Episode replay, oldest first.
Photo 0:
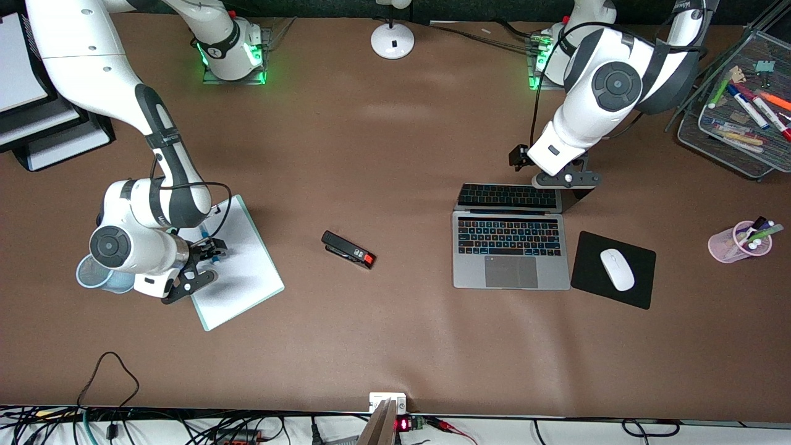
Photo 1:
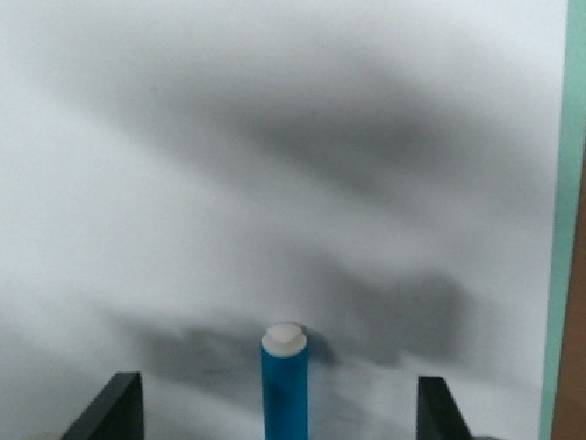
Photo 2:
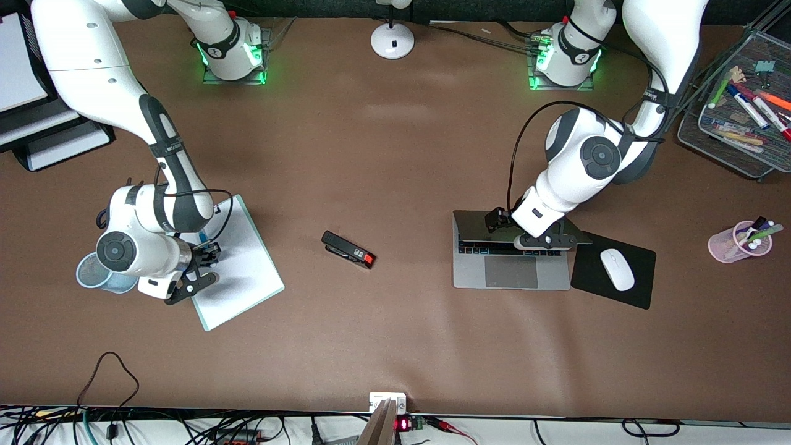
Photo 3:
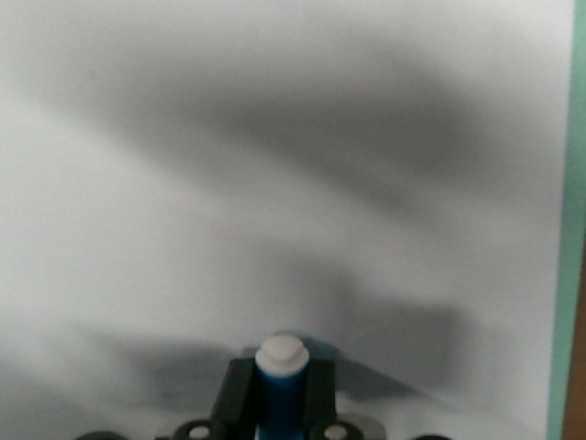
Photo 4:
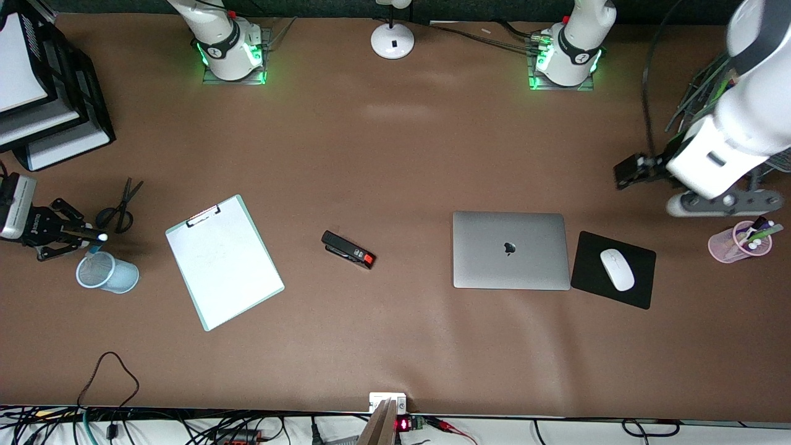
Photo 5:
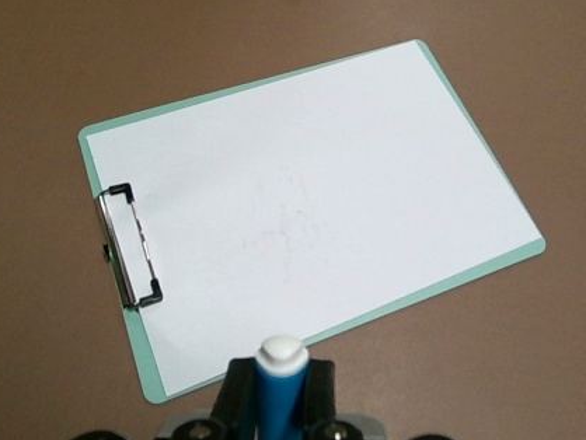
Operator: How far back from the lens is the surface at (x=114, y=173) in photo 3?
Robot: 15.6 cm
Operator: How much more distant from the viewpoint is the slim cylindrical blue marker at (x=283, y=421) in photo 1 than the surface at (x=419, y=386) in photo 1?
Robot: 4.3 cm
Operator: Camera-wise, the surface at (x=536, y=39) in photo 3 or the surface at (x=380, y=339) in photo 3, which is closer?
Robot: the surface at (x=536, y=39) in photo 3
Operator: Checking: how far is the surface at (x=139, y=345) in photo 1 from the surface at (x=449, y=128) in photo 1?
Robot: 13.2 cm
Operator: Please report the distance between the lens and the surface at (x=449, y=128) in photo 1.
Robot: 16.4 cm
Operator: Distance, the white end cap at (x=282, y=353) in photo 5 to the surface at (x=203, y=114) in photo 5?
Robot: 32.5 cm
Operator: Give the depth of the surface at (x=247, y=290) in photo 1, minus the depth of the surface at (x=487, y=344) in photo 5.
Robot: -18.9 cm
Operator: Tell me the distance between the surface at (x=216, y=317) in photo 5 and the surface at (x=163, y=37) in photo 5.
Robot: 25.7 cm
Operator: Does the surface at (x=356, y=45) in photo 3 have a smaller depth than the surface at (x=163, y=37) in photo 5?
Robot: yes
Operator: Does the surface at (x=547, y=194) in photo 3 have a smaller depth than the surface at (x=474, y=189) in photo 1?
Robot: yes
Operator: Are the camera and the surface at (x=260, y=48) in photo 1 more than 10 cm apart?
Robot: yes
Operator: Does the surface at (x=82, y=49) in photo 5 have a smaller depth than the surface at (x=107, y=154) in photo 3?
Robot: no
